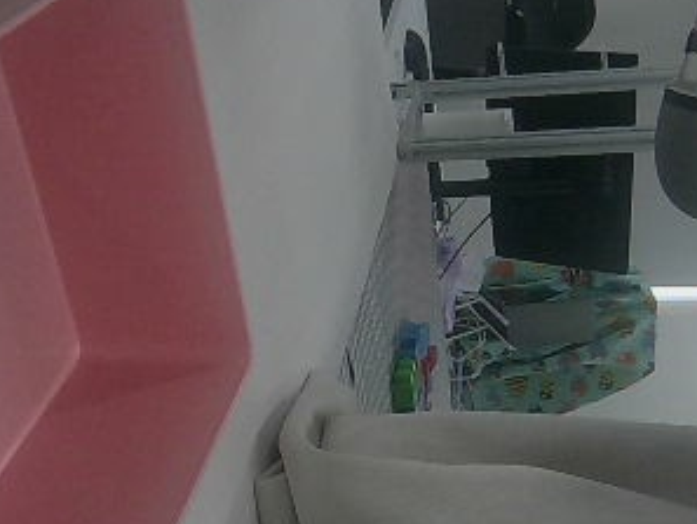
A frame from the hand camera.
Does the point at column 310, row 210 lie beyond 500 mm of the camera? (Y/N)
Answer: Y.
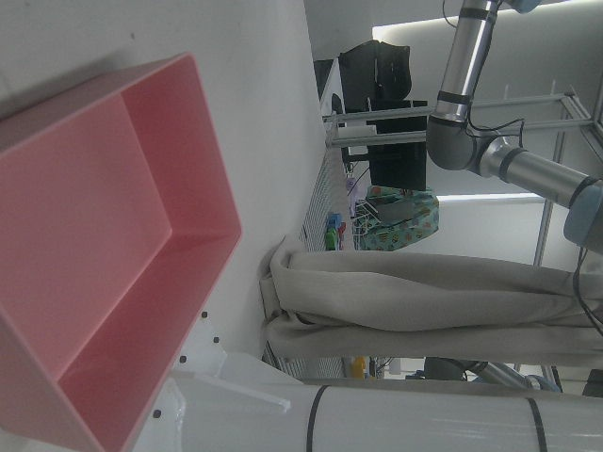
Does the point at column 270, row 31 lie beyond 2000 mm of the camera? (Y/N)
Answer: N.
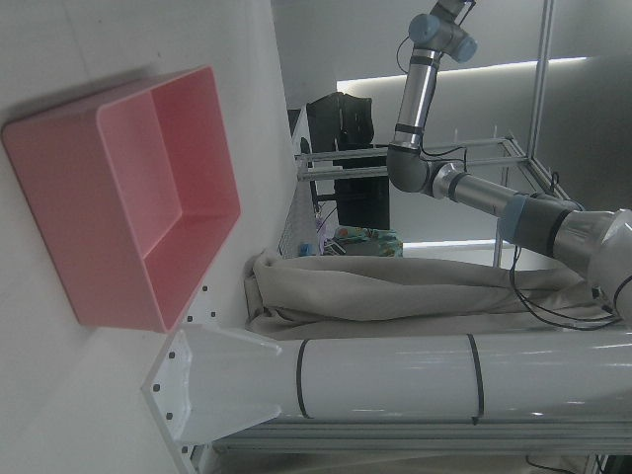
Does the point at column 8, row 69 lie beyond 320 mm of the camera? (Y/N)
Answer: Y.
